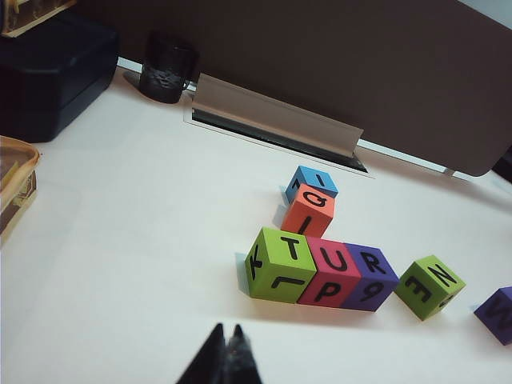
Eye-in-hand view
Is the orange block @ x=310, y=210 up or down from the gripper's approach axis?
Down
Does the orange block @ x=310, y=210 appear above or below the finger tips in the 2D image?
Above
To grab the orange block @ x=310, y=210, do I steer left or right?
Right
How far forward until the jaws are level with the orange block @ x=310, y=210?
31.6 cm
